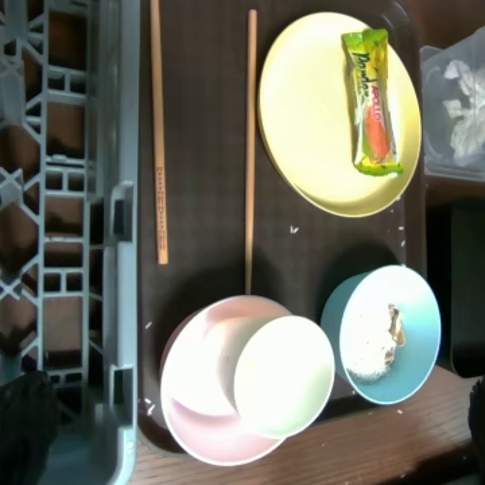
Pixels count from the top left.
[request] With the camera turned upside down around its lens axis, which side of the rice crumbs @ (371,353) would the small white cup @ (286,375) be on, left or right?
A: right
B: left
[reply] A
[request] Which direction, right or left, would the small white cup @ (286,375) need to go to end up on the other side of the rice crumbs @ (371,353) as seen by the camera?
A: right
B: left
[reply] A
